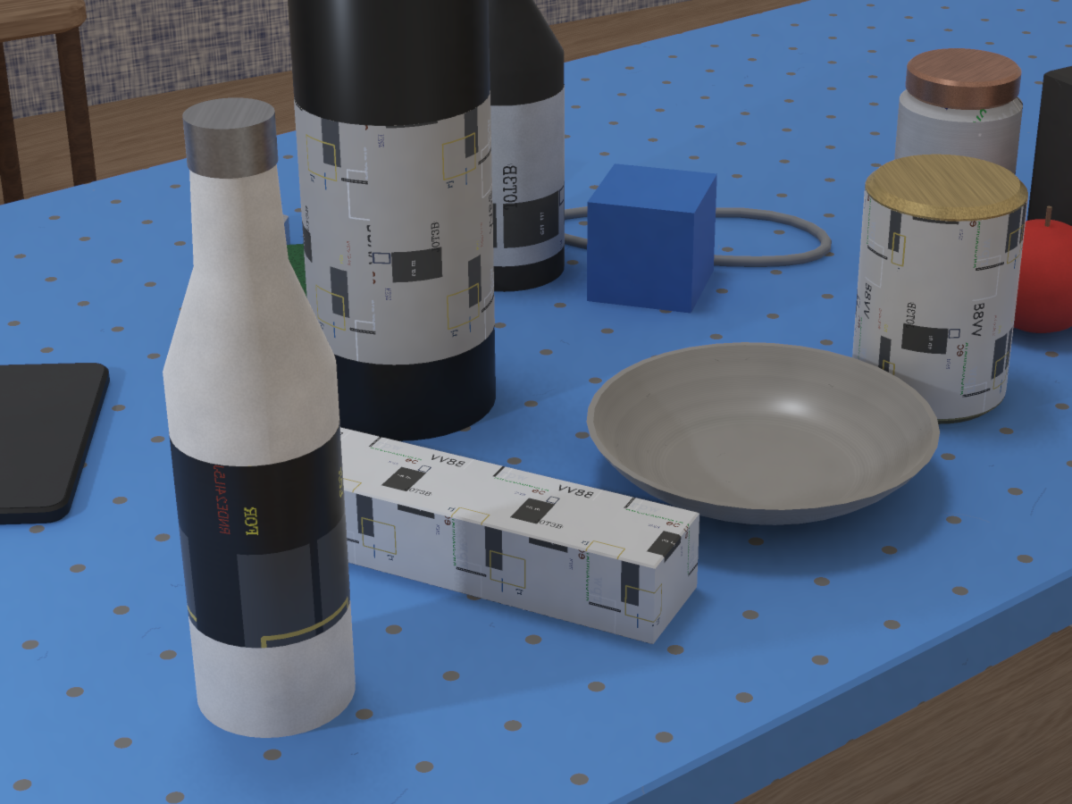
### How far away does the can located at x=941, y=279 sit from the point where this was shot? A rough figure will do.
91 cm.

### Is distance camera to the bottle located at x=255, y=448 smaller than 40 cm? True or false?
False.

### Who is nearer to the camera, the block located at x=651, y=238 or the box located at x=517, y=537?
The box.

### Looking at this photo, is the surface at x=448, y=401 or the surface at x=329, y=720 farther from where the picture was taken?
The surface at x=448, y=401.

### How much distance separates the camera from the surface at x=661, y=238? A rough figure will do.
105 cm.

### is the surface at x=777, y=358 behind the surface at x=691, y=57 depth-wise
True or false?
False.

